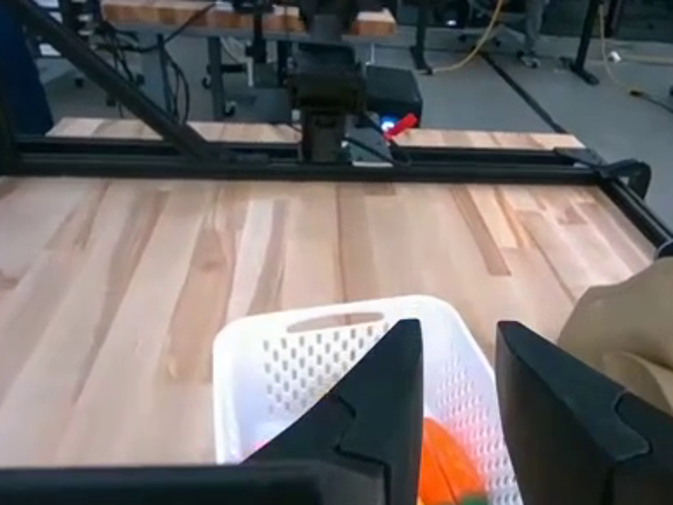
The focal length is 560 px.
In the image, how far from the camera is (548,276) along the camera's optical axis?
1.765 feet

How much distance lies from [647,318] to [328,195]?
397 millimetres

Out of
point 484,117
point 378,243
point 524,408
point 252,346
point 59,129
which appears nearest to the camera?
point 524,408

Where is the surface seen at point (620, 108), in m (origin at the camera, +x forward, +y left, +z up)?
(3.855, -2.070, 1.055)

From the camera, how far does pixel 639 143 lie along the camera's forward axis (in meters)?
3.283

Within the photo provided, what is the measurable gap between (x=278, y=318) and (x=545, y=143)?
610 mm

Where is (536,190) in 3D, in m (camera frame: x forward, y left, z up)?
(0.700, -0.259, 0.081)

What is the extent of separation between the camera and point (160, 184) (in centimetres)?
67.9

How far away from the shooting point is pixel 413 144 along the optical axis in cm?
77.4

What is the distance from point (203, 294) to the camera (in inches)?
19.96

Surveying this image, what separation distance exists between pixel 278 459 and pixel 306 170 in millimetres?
641

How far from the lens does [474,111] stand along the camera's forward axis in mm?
3602

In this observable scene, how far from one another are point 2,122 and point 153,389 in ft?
1.319

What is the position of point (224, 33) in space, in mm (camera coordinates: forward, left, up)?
(1610, 301, 604)

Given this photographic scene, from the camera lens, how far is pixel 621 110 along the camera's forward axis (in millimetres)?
3818

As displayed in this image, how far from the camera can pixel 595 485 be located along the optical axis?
65 mm

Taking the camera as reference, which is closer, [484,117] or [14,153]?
[14,153]

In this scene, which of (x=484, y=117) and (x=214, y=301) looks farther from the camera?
(x=484, y=117)

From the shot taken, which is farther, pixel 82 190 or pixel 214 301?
pixel 82 190

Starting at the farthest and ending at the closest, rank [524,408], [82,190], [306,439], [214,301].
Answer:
1. [82,190]
2. [214,301]
3. [524,408]
4. [306,439]

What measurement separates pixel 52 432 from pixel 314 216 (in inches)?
12.88

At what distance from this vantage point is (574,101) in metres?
3.917

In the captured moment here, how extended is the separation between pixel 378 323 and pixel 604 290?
199 mm
